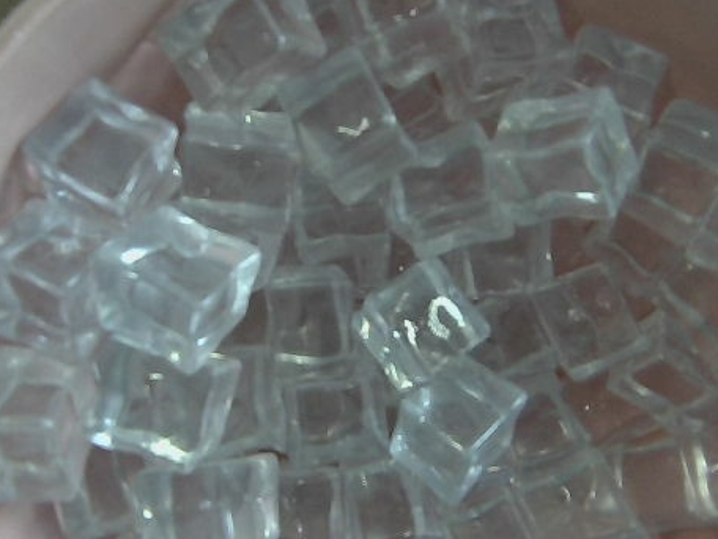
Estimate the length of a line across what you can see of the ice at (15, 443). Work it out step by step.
Real span: about 3.0 cm
Edge pixels: (9, 501), (27, 351)
Span in the image = sqrt((27 - 9)^2 + (501 - 351)^2) = 151 px
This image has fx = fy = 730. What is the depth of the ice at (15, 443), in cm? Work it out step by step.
Depth = focal length * real span / span in the image = 730 * 3.0 / 151 = 14.5 cm
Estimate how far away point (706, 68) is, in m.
0.160
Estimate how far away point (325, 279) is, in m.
0.175
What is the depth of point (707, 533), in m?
0.179
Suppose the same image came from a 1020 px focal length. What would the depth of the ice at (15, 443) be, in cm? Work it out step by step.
Depth = focal length * real span / span in the image = 1020 * 3.0 / 151 = 20.3 cm
